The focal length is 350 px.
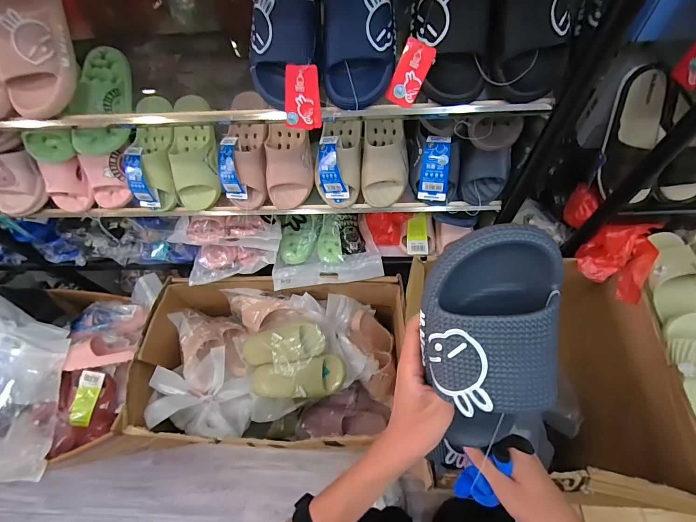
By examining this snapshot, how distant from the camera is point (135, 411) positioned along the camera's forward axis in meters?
0.92

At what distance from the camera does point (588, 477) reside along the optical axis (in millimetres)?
620

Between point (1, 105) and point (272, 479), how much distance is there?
1465 mm

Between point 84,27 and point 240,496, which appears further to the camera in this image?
point 240,496

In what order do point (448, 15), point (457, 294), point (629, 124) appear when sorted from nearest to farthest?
point (457, 294)
point (448, 15)
point (629, 124)

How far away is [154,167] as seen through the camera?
784mm

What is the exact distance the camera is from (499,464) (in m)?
0.40

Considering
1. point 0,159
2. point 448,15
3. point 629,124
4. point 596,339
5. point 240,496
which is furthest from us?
point 240,496

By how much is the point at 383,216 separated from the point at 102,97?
2.300ft

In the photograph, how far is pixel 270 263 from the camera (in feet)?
3.20

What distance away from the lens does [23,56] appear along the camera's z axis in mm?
549

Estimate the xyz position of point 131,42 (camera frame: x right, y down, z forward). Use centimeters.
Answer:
(-54.5, -55.1, 89.0)

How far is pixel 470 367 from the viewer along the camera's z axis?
0.30 m

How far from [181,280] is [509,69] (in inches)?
38.58

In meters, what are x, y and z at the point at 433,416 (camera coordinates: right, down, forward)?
(0.083, 0.151, 0.342)

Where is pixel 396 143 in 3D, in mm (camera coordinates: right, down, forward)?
(103, -248, 743)

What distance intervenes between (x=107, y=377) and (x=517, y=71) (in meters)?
1.24

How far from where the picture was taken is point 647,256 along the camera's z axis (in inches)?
29.90

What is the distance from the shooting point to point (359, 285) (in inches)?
42.60

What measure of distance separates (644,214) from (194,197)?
1.02 m

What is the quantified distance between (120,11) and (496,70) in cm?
88.8

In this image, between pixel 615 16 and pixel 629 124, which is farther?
pixel 629 124

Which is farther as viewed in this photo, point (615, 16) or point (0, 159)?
point (0, 159)
